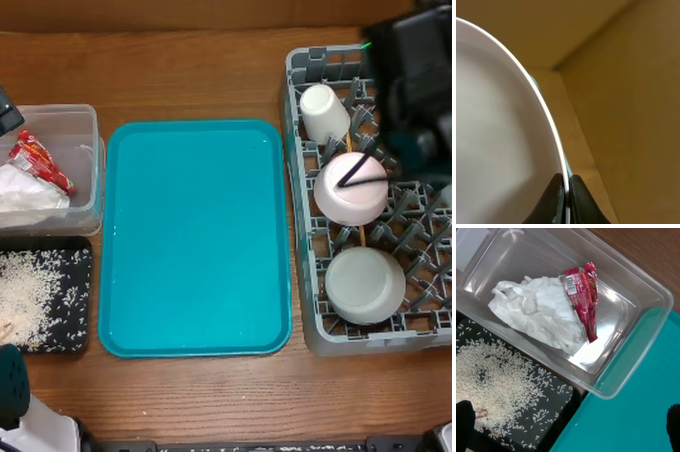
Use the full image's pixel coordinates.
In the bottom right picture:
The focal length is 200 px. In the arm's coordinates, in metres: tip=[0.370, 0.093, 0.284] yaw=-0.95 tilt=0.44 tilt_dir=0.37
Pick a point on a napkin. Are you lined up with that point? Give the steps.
Napkin: at (537, 312)
Where the gripper would land: (553, 353)
Error right in the picture ≈ -0.028 m
Error up in the picture ≈ 0.072 m
Picture right, in the arm's axes = (cos(yaw), sin(yaw)) = (cos(-0.95), sin(-0.95)) = (0.582, -0.813)
Picture up, in the arm's axes = (-sin(yaw), cos(yaw)) = (0.813, 0.582)
Move = error right × picture right + error up × picture up = -0.028 × (0.582, -0.813) + 0.072 × (0.813, 0.582) = (0.042, 0.065) m
Target = tip + move = (0.370, 0.093) + (0.042, 0.065) = (0.412, 0.158) m
Length of the move = √(0.042² + 0.065²) = 0.077 m
Lined up (within 0.02 m)? 0.077 ≥ 0.02, so no
